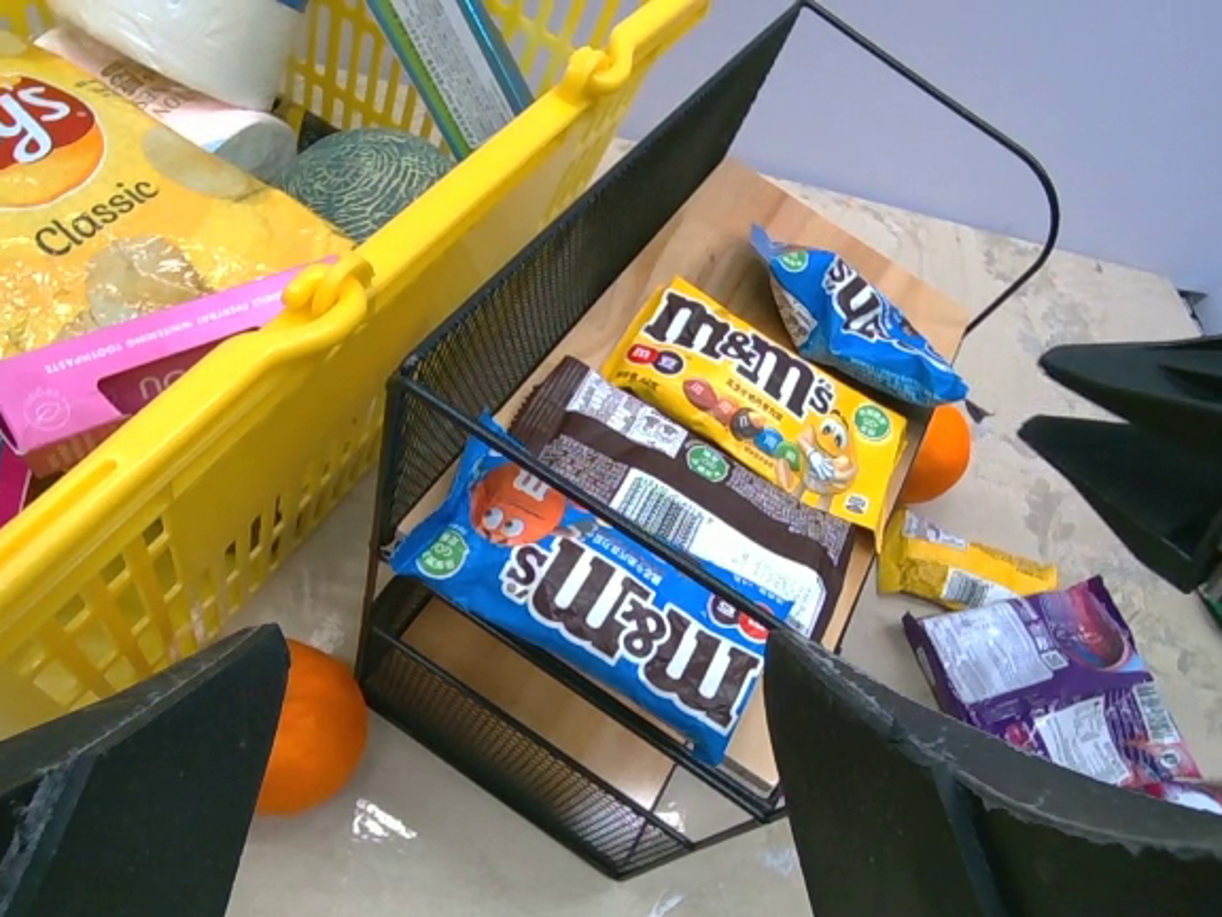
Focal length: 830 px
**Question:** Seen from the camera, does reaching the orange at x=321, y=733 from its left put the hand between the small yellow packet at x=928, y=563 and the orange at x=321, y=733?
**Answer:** no

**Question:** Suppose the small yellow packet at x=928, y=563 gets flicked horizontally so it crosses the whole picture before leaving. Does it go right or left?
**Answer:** left

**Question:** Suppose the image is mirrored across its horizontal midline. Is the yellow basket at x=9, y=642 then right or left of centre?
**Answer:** left

